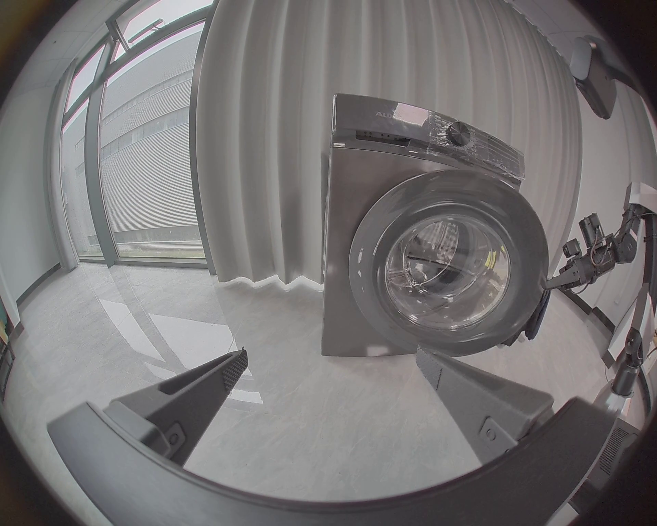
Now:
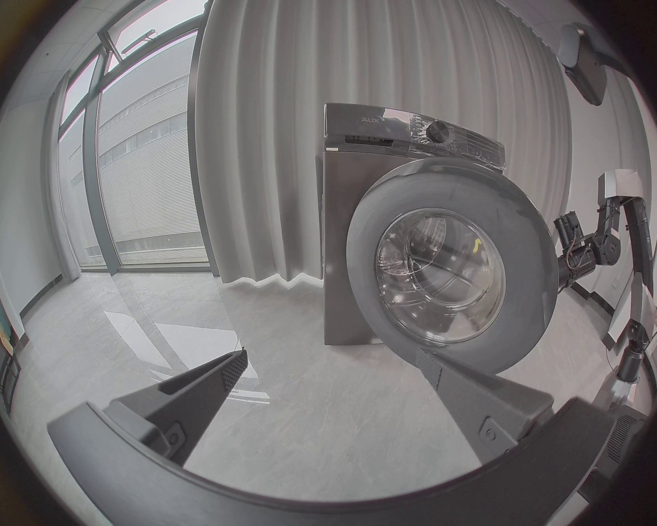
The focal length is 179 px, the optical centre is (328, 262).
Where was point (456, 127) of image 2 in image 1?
[477, 130]
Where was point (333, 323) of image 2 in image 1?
[331, 334]
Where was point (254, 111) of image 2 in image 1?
[259, 104]
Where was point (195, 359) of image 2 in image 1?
[185, 361]
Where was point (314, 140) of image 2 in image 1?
[320, 138]
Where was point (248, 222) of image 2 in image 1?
[248, 220]
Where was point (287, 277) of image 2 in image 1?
[286, 280]
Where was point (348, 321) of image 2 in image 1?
[348, 333]
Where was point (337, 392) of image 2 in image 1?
[332, 406]
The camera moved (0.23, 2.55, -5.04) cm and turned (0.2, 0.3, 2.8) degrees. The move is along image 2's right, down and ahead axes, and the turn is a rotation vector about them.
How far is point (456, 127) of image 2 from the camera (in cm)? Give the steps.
Match in image 1: (477, 130)
Lens distortion: too large to triangulate
Estimated depth ≈ 35.9 cm
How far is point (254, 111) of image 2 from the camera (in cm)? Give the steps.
Match in image 1: (259, 104)
Lens distortion: too large to triangulate
Estimated depth ≈ 71.6 cm
